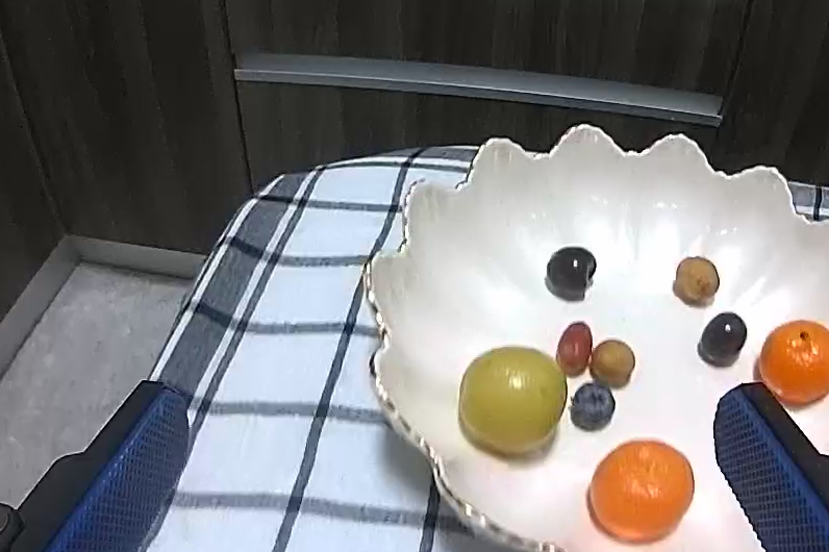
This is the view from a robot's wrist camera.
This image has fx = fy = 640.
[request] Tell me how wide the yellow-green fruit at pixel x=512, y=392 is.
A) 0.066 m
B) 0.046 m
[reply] B)
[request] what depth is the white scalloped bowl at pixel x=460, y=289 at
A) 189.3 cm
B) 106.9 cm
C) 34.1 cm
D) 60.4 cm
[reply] C)
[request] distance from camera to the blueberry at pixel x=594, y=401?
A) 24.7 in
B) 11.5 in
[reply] B)
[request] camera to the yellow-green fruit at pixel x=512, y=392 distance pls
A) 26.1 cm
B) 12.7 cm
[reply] A)
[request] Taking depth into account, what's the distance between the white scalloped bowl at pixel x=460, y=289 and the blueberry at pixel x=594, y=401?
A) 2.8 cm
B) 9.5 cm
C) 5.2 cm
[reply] B)
